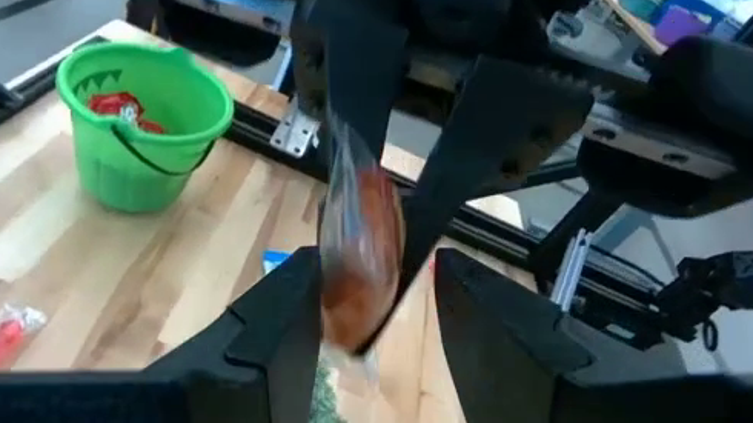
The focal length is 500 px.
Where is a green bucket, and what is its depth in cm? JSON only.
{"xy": [137, 163], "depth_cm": 46.3}
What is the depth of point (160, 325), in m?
0.459
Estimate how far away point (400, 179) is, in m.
0.769
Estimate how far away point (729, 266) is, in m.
0.726
